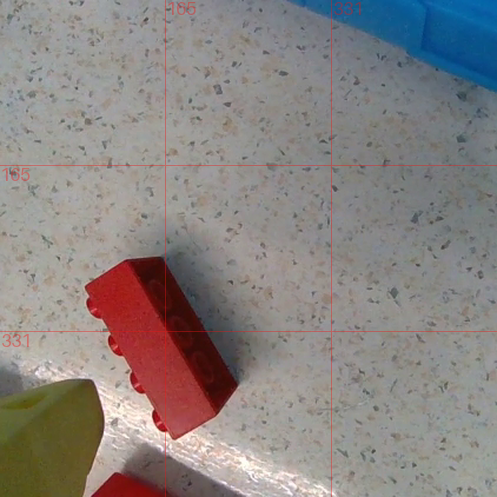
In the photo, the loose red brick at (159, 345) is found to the left of the gripper.
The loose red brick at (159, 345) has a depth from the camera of 16.2cm.
